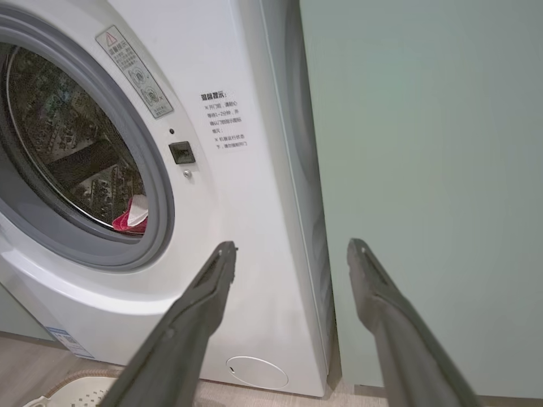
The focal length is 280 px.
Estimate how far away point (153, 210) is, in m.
0.323
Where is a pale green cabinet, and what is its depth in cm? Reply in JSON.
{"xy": [465, 198], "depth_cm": 23.0}
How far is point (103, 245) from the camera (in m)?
0.429
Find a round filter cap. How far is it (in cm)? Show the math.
Pixel: (257, 372)
Endpoints: (225, 365), (287, 380)
Span in the image = sqrt((287 - 225)^2 + (380 - 365)^2) = 64 px
Physical span: about 10.8 cm
Depth = focal length * physical span / span in the image = 280 * 10.8 / 64 = 47.2 cm
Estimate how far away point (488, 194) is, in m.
0.224
